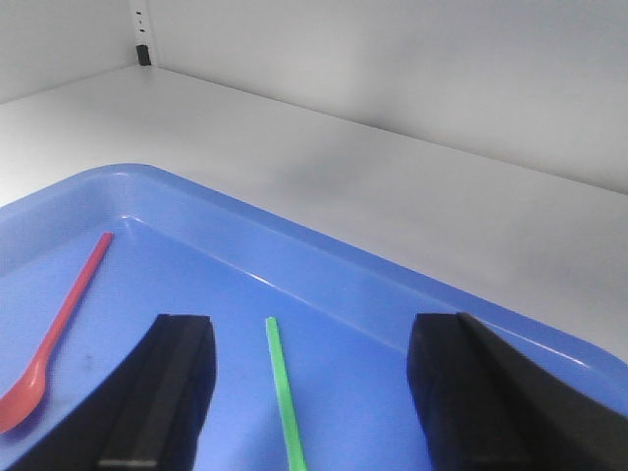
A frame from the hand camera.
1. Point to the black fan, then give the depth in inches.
I can't answer that: there isn't a black fan in the photo.
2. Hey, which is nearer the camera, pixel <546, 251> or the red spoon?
the red spoon
